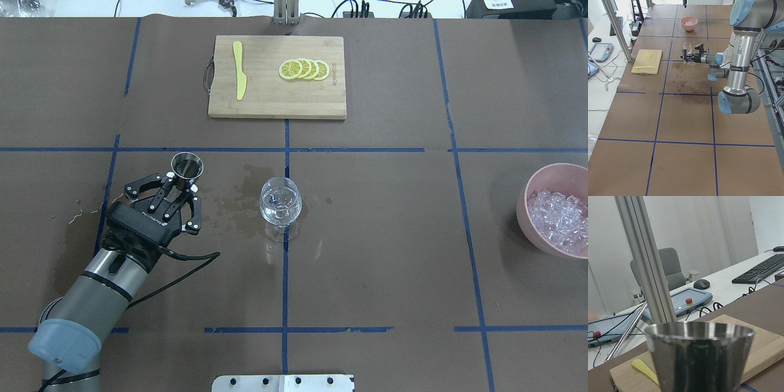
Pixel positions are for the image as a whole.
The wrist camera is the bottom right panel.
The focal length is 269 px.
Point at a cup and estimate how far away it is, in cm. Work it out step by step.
Location: (698, 368)
Opposite edges: (655, 370), (743, 370)
Apparent span = 743 − 655 = 88 px
True span ≈ 5.5 cm
Depth = focal length × true span / apparent span = 269 × 5.5 / 88 = 16.8 cm
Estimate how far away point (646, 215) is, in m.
0.659
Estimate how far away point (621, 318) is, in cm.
119.1
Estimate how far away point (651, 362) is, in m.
0.587
